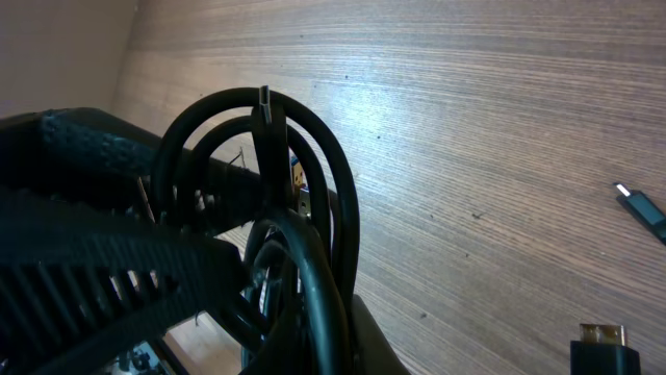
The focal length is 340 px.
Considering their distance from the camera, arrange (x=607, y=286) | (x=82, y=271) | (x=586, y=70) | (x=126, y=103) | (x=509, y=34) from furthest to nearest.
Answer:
(x=126, y=103)
(x=509, y=34)
(x=586, y=70)
(x=607, y=286)
(x=82, y=271)

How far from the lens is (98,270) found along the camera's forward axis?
3.08 inches

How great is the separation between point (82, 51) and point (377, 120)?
0.735m

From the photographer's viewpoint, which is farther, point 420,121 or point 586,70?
point 420,121

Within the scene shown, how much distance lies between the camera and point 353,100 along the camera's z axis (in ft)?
1.237

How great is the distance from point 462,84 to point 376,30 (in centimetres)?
12.4

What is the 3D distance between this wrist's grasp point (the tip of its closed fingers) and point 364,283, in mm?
255

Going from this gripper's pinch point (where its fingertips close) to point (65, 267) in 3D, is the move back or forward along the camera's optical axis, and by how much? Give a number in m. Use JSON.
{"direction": "back", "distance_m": 0.019}

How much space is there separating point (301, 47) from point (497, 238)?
0.326m

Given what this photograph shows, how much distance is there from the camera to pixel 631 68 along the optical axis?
23.6 centimetres

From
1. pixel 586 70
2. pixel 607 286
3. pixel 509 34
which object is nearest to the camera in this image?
pixel 607 286

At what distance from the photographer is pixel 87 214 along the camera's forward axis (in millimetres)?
76

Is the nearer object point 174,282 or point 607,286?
point 174,282

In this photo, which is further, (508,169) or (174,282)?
(508,169)

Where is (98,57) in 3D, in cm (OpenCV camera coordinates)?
(-52.2, -29.1, 75.4)

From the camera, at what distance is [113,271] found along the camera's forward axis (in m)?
0.079

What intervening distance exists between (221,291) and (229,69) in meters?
0.507

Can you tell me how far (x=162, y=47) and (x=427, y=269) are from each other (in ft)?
2.192

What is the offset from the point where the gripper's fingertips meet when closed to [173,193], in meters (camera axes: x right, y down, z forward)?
(-0.052, -0.033, 0.019)

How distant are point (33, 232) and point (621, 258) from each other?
306 millimetres

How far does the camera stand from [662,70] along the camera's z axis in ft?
0.743

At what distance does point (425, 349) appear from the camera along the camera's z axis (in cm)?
29.6

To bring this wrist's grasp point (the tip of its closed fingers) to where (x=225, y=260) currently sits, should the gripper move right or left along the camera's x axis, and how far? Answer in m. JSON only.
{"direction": "left", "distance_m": 0.025}

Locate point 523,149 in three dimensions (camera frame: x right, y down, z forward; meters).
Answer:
(0.156, -0.030, 0.269)

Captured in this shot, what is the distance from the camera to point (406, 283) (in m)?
0.314

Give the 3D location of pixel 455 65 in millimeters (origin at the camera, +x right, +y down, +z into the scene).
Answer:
(117, -113, 312)

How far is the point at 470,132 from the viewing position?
0.971 ft
